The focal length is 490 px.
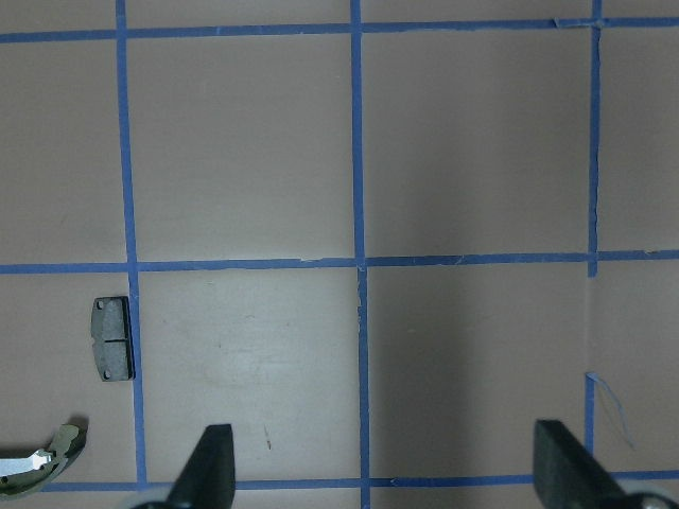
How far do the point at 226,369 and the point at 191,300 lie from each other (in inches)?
3.22

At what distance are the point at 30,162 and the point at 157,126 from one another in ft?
0.452

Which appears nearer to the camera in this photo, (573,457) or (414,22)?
(573,457)

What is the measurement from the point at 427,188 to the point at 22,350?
0.459 m

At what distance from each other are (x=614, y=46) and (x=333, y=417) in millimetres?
482

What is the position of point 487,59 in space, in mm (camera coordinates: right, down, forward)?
(148, -200, 500)

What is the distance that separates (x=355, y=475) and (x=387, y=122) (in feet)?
1.232

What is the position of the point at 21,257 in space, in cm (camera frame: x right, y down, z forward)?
(-33.5, 0.1, 51.3)

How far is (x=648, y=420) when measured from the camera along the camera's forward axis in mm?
524

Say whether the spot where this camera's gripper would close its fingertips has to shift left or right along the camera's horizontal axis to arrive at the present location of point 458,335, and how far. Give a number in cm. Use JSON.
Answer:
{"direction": "right", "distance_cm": 11.0}

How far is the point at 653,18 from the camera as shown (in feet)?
1.630

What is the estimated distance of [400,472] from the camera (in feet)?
1.735

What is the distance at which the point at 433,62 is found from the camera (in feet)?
1.643

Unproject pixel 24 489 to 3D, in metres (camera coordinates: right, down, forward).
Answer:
(-0.323, 0.237, 0.497)

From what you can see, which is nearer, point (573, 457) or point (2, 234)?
point (573, 457)

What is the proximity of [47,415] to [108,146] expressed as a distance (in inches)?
11.54

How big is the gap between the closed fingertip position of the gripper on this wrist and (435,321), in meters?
0.368

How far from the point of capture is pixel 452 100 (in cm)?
50.3

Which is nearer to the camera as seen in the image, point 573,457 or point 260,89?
point 573,457

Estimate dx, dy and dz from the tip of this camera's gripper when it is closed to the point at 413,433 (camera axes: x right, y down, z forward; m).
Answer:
(0.063, 0.132, 0.366)

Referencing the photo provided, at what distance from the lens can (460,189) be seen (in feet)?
1.671

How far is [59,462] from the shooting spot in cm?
50.2

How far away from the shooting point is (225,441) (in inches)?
5.33

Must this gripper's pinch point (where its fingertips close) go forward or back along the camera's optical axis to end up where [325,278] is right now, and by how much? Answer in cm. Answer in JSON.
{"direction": "forward", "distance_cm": 35.5}

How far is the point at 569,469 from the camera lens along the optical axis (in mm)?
122
